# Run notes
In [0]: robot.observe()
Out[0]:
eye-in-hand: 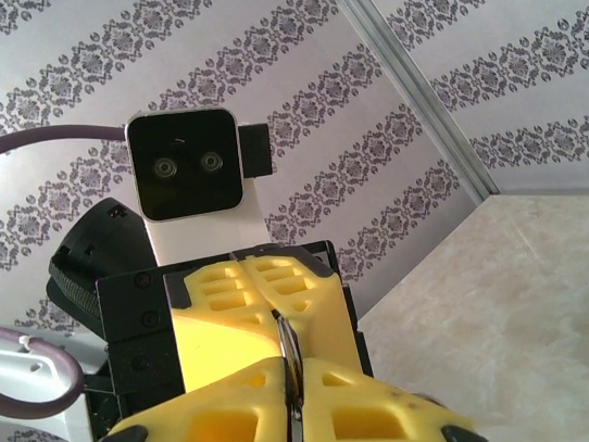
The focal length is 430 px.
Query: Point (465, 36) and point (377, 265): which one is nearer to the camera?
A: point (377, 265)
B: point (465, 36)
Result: B
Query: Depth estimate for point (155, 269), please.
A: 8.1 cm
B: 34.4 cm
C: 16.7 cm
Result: C
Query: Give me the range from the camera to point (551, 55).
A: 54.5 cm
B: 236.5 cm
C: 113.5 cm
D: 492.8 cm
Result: A
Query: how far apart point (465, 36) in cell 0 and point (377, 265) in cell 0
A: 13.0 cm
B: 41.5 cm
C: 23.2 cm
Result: B
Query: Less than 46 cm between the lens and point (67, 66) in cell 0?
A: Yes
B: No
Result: B
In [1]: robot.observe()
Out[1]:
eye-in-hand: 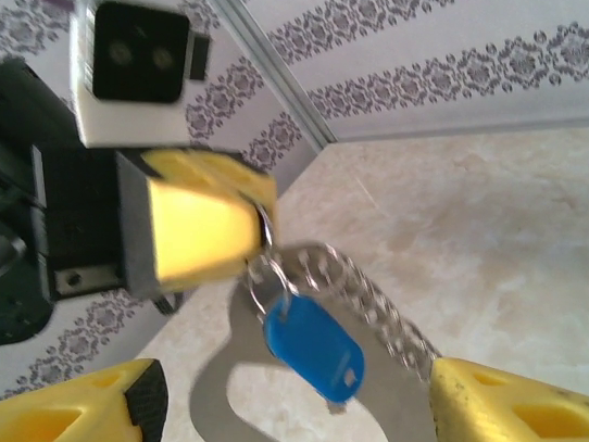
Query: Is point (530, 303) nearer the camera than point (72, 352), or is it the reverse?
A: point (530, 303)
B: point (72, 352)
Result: A
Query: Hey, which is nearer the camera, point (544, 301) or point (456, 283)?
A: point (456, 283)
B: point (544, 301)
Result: B
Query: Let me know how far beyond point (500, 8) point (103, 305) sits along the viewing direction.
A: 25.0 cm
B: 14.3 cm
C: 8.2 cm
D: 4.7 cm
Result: A
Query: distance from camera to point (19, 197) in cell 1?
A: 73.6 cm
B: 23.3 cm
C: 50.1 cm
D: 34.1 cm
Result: B
